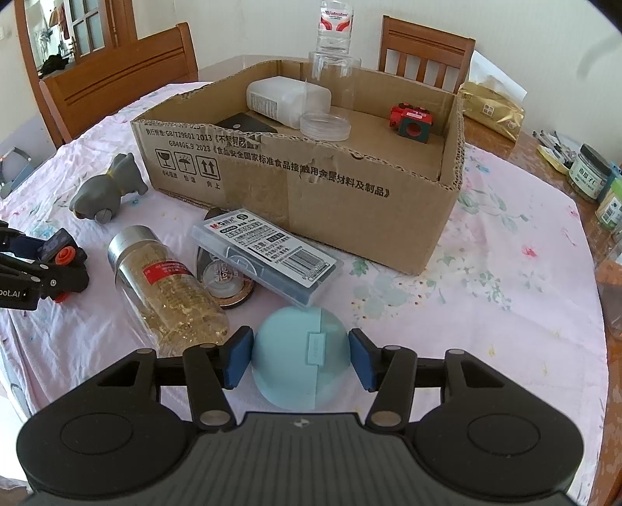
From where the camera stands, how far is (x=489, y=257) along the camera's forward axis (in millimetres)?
208

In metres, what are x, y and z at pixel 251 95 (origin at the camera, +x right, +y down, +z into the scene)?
(-0.059, -0.204, 0.299)

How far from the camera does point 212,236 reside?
164 mm

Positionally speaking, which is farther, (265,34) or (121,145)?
(265,34)

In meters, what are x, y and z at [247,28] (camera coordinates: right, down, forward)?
(-0.278, -1.240, 1.113)

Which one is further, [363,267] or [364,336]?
[363,267]

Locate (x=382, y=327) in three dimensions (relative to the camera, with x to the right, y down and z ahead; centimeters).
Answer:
(5.0, 3.8, 17.2)

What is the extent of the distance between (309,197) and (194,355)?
4.78 inches

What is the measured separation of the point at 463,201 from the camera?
0.25 metres

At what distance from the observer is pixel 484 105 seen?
0.37m

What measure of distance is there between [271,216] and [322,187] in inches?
2.09

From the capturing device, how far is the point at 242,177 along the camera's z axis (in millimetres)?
189

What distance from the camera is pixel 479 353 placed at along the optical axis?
15.8cm

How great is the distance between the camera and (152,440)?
45 mm

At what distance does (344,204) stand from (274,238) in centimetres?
5.1

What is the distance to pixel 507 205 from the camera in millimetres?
255

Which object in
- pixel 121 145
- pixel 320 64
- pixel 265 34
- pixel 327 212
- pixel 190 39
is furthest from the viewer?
pixel 265 34

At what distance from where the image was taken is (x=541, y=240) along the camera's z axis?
22.5 centimetres

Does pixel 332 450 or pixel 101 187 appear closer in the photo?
pixel 332 450

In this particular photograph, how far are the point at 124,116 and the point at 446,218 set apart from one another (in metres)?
0.51

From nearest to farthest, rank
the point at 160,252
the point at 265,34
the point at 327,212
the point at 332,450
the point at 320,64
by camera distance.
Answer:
the point at 332,450 < the point at 160,252 < the point at 327,212 < the point at 320,64 < the point at 265,34

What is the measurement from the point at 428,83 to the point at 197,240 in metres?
1.25

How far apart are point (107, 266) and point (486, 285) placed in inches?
11.78
